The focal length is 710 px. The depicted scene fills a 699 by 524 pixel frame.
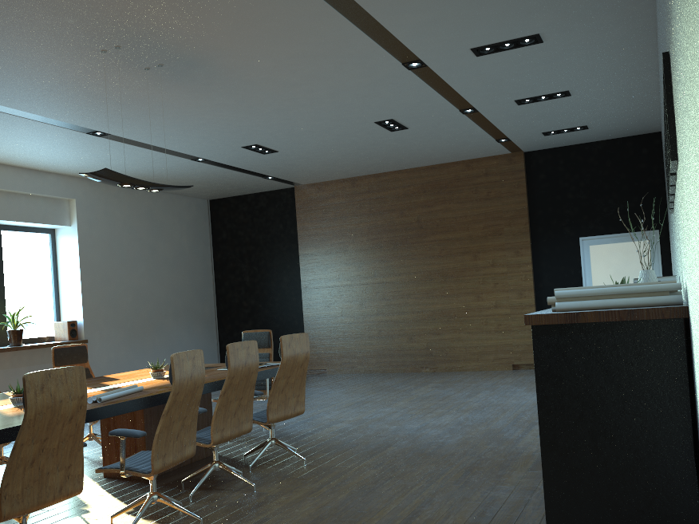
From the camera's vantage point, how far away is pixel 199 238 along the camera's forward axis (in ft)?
47.5

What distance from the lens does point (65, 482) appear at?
380 cm

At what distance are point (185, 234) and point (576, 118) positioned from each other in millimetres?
7722

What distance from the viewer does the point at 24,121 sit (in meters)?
8.18

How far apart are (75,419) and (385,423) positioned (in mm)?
4508

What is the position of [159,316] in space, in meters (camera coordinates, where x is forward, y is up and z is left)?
(13.11, -1.01, 3.54)

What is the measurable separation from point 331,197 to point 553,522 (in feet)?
34.2

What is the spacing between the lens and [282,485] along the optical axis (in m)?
5.33

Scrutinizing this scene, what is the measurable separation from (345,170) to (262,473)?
7.73m

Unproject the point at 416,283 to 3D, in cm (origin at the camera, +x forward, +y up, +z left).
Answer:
(1287, -39, -121)

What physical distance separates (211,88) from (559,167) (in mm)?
6708

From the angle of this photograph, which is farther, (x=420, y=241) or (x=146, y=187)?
(x=420, y=241)

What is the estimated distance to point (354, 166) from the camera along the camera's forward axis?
40.6 ft

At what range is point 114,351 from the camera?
1194cm

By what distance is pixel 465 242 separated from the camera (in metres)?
12.5

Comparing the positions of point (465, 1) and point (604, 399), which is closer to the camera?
point (604, 399)

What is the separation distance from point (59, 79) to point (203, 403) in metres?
3.43

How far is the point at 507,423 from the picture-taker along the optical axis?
724cm

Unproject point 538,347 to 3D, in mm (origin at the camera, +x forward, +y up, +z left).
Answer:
(3661, -442, -975)

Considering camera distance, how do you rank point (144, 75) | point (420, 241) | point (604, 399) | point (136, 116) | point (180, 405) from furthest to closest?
point (420, 241) → point (136, 116) → point (144, 75) → point (180, 405) → point (604, 399)

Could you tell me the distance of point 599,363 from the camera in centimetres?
354

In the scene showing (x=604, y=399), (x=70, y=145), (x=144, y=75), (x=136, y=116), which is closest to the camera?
(x=604, y=399)

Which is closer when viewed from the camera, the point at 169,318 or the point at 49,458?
the point at 49,458
